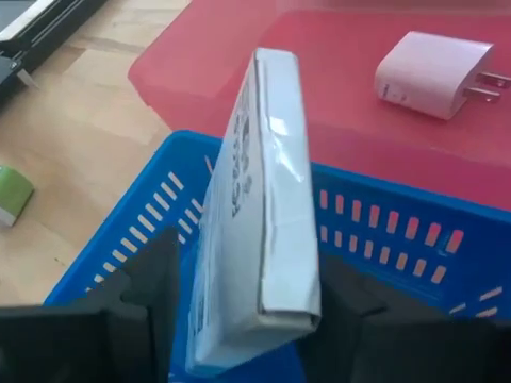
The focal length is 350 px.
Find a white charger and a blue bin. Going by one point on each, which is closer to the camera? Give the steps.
White charger: pixel (432, 75), depth ~ 18.1 cm
Blue bin: pixel (487, 280), depth ~ 12.2 cm
Comparison: 12.2 < 18.1
Closer to the camera: blue bin
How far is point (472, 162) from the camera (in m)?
0.112
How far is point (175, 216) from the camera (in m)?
0.188
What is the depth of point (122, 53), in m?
0.374
